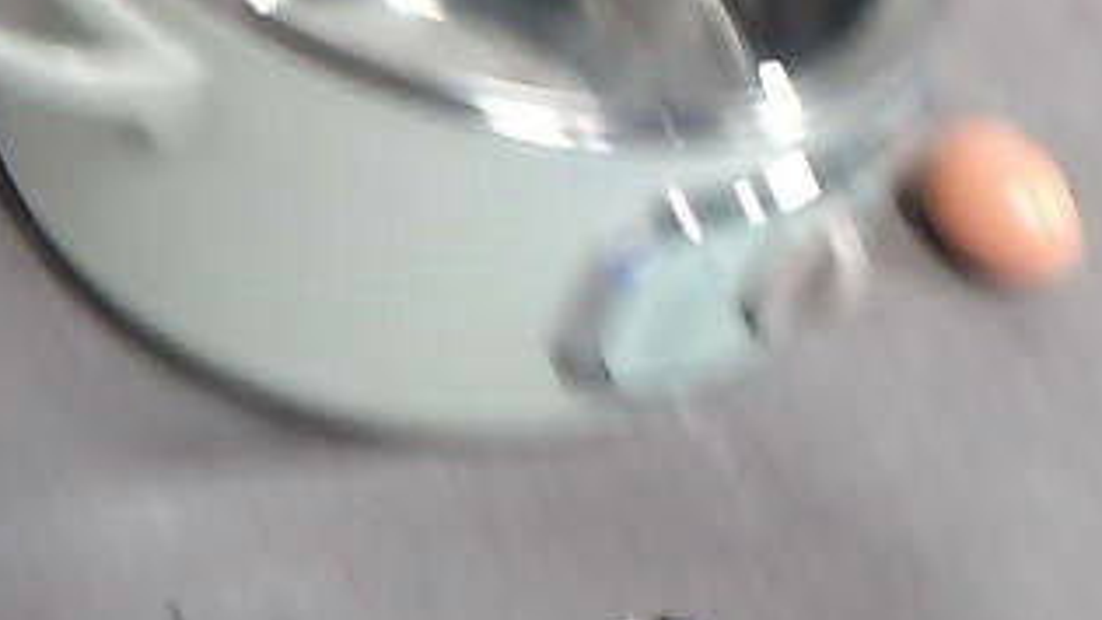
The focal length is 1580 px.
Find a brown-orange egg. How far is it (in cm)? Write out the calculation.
Position in the image: (995, 190)
Edge pixels: (938, 139), (1072, 272)
Apparent span = √((1072 - 938)² + (272 - 139)²) = 189 px
Physical span ≈ 6.5 cm
Distance = focal length × physical span / apparent span = 1580 × 6.5 / 189 = 54.3 cm
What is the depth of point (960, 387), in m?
0.513
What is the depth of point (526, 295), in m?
0.365
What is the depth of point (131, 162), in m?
0.354
